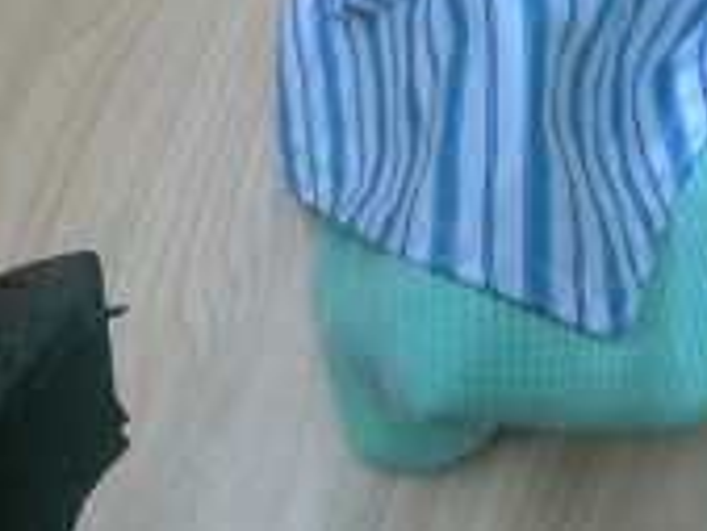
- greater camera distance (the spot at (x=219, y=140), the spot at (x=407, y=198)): the spot at (x=219, y=140)
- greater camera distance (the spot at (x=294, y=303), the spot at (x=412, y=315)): the spot at (x=294, y=303)
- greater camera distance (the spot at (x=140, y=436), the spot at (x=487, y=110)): the spot at (x=140, y=436)
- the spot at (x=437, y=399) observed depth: 0.146 meters
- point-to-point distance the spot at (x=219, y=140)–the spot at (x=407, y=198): 0.091 meters
